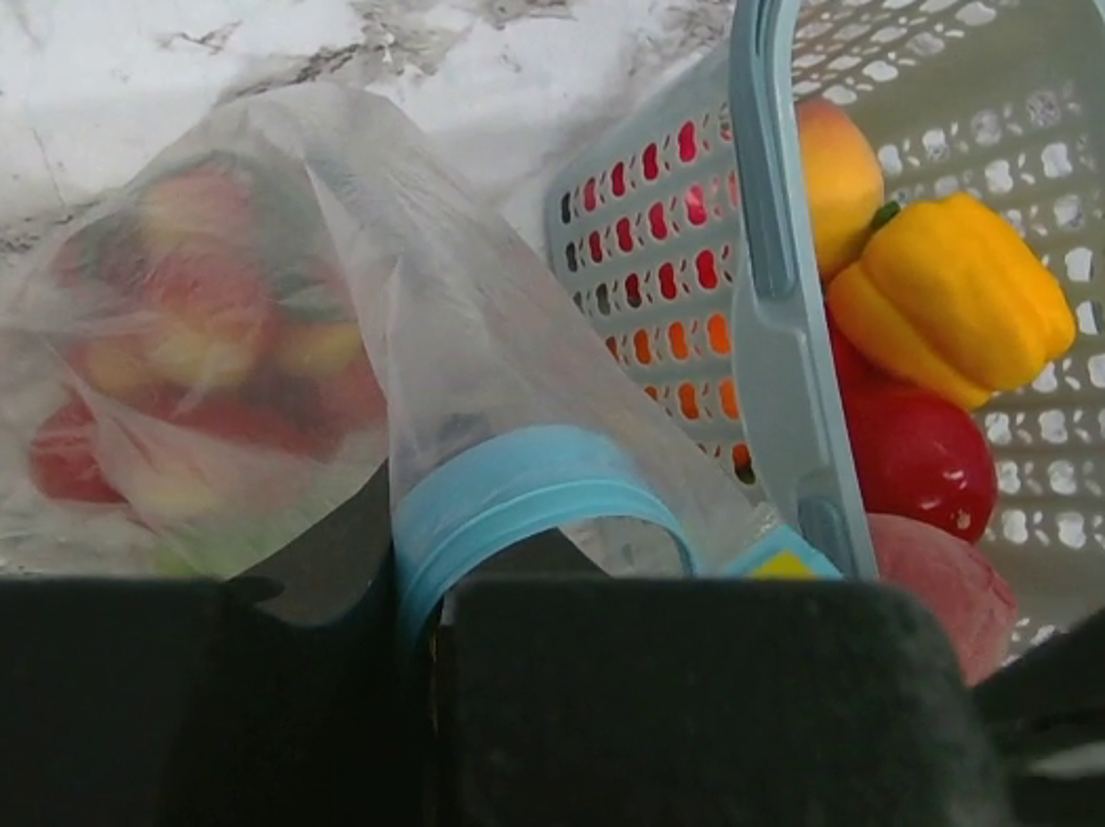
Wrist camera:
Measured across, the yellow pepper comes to 8 cm.
